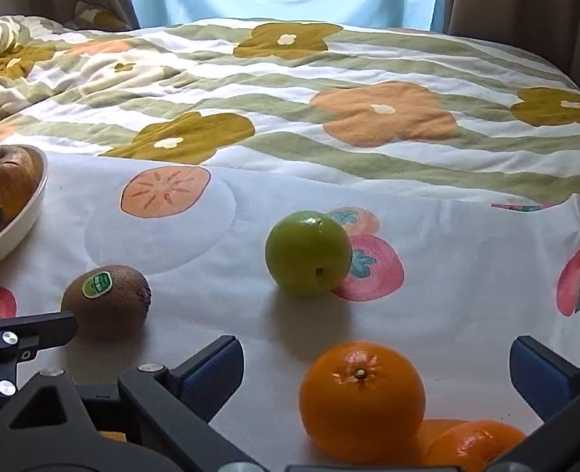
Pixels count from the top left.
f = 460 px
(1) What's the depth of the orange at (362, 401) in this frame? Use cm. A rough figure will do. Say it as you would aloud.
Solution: Nineteen centimetres
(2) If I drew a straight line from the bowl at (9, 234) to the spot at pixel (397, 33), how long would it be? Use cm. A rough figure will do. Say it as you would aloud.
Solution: One hundred ten centimetres
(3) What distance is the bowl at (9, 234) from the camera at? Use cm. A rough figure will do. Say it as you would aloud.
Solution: Thirty-two centimetres
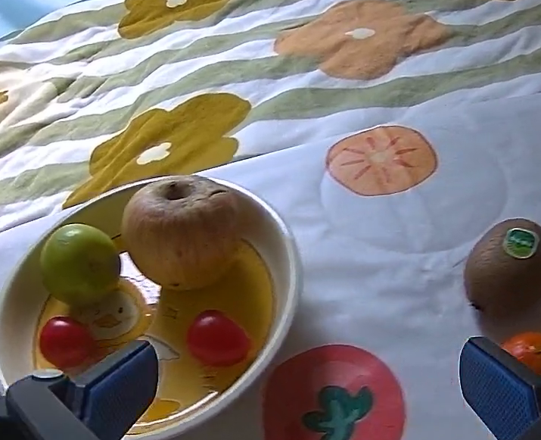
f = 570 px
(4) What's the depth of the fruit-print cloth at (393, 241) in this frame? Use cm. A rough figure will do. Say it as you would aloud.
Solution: Thirty-six centimetres
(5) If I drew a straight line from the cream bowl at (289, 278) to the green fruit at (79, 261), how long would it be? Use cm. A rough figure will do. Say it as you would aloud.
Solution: Thirteen centimetres
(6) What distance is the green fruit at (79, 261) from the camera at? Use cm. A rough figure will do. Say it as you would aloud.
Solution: Thirty-three centimetres
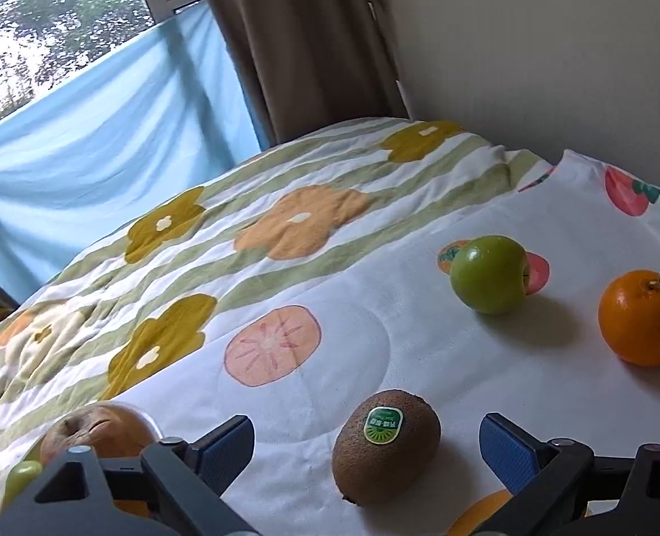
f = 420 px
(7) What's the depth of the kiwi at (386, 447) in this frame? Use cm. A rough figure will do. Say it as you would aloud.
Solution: Eighteen centimetres
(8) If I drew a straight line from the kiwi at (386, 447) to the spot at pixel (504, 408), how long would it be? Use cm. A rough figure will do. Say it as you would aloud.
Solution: Eight centimetres
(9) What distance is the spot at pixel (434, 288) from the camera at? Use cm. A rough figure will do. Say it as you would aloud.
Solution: Thirty-two centimetres
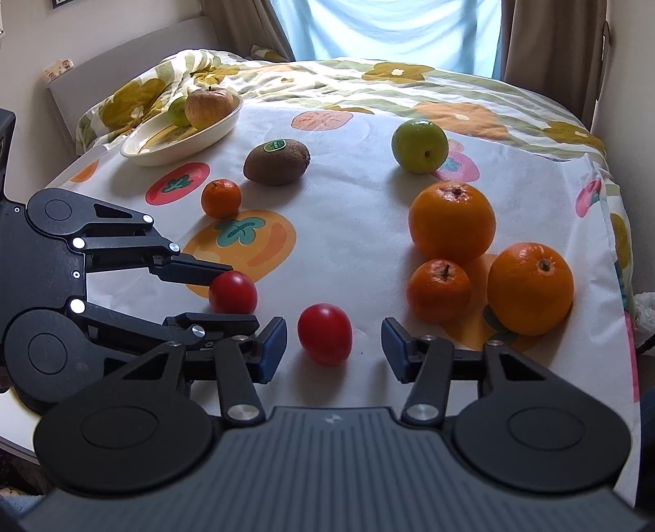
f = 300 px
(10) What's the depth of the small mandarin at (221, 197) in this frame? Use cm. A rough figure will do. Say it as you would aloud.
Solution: Twenty-five centimetres
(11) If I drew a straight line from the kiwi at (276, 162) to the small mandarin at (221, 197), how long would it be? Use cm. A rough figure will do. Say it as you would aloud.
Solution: Six centimetres
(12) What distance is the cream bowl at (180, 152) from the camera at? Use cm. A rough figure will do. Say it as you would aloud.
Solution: Thirty-three centimetres
